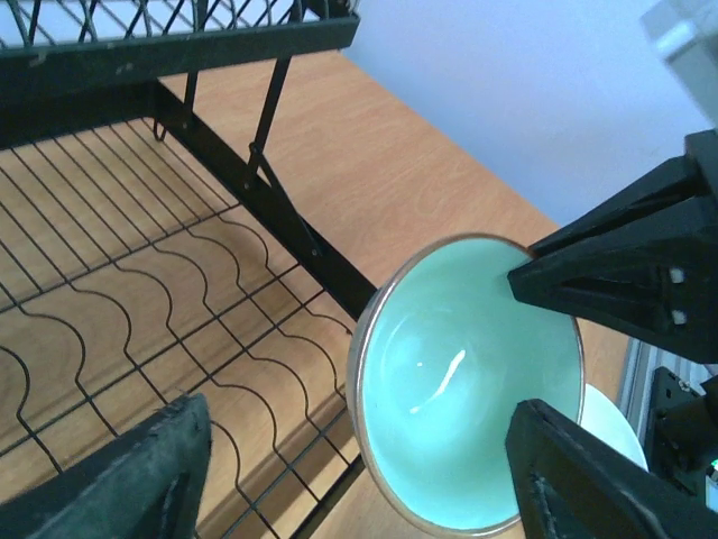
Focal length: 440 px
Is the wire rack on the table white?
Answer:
No, the rack is black.
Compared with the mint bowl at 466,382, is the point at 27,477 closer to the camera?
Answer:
nope
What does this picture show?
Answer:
A black robot gripper holds a shiny mint-coloured dish with a brown rim beside a black wire rack on a wooden surface, with a pale bluish wall behind.
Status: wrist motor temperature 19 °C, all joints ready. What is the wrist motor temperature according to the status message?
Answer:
The wrist motor temperature is 19 °C.
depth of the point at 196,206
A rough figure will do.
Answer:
Its depth is about 449 millimetres.
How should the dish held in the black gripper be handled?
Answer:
Grip it gently by the rim and keep it clear of the rack's bars so it doesn't chip or slip.
